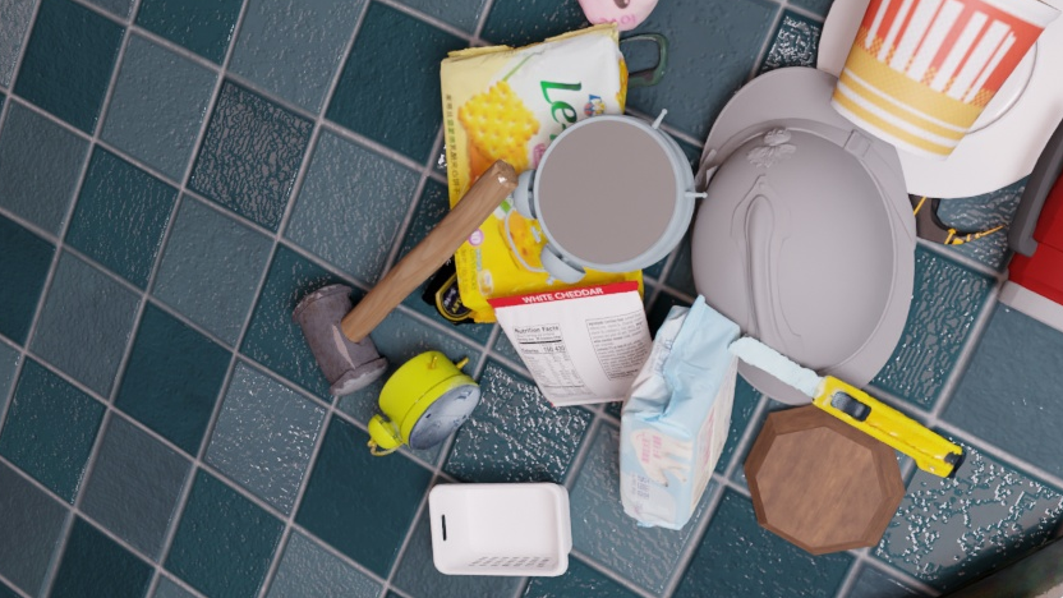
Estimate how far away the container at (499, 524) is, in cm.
104.7
